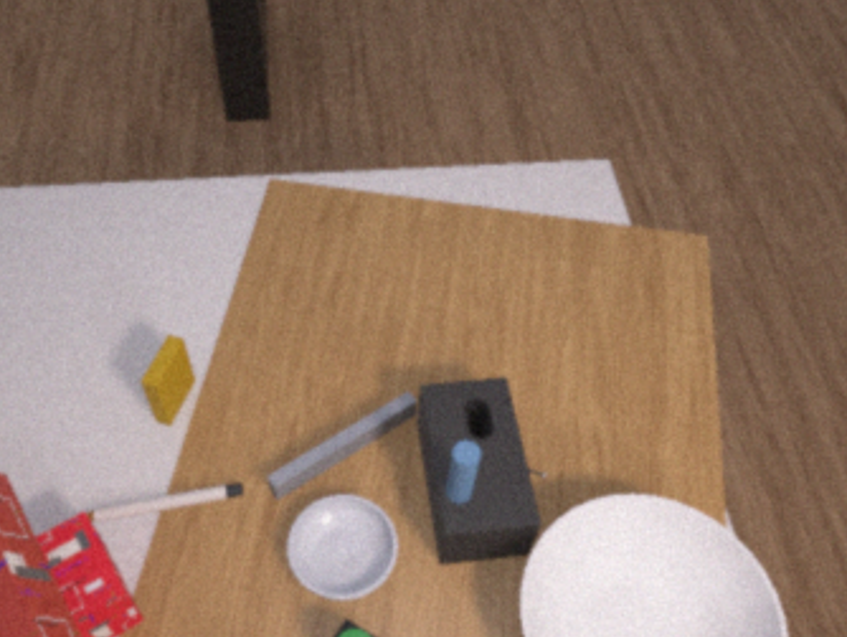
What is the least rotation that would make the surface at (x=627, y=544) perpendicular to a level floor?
approximately 45°
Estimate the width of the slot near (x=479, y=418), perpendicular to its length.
approximately 0.8 inches
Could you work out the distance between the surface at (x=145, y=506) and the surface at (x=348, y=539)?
approximately 6.2 inches
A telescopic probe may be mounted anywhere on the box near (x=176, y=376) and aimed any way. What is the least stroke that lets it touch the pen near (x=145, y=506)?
approximately 2.6 inches
